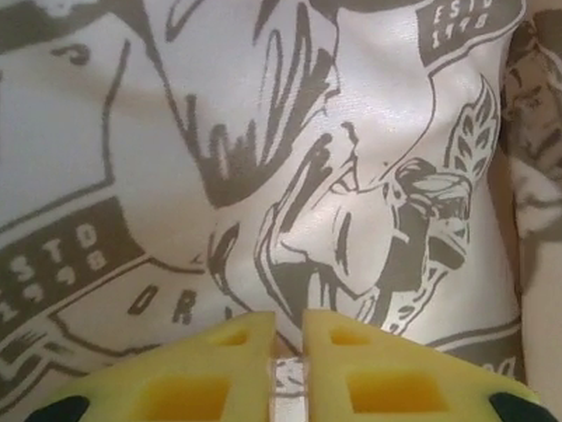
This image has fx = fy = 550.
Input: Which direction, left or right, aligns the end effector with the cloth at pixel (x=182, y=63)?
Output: left
